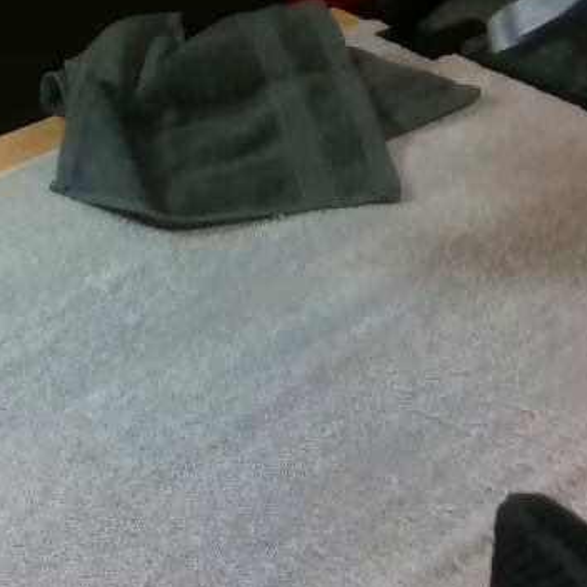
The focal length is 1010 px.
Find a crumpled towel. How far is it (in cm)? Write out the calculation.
Position in the image: (237, 119)
Edge pixels: (63, 130), (477, 95)
Size in pixels = sqrt((477 - 63)^2 + (130 - 95)^2) = 415 px
Real size: about 31.8 cm
Distance from the camera = focal length * real size / size in pixels = 1010 * 31.8 / 415 = 77.4 cm
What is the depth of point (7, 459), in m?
0.518
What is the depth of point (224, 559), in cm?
46.1
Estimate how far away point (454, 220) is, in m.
0.661
